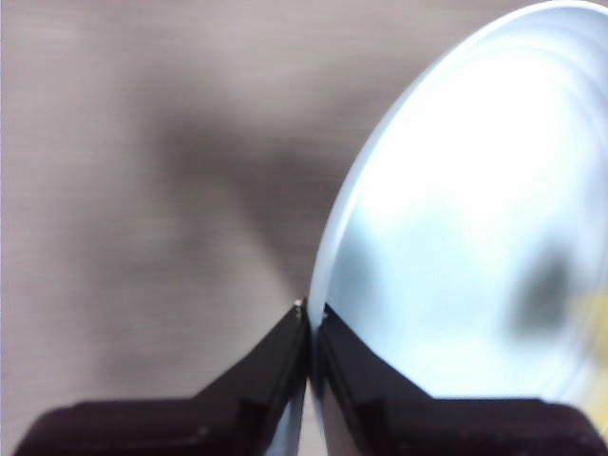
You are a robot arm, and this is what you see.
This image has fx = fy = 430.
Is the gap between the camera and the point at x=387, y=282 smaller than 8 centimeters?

no

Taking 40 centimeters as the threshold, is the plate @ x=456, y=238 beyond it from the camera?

no

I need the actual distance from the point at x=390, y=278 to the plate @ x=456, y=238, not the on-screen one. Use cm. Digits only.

3.4

